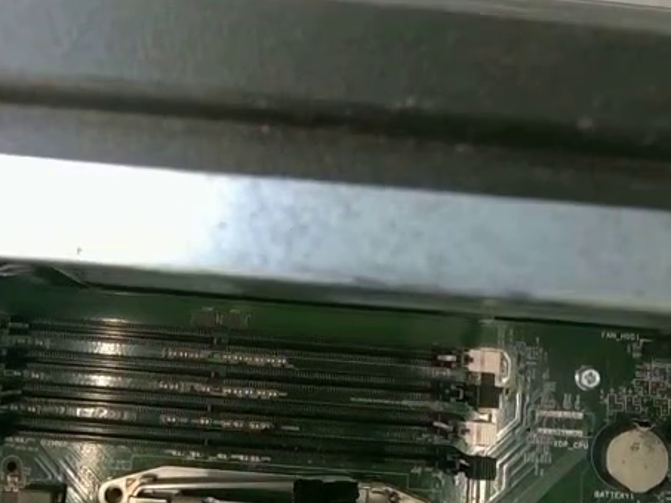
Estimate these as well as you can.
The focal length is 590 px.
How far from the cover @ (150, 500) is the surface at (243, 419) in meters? 0.036 m
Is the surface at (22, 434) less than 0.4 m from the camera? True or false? true
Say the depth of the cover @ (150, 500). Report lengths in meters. 0.166 m
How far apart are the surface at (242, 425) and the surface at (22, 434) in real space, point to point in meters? 0.067 m
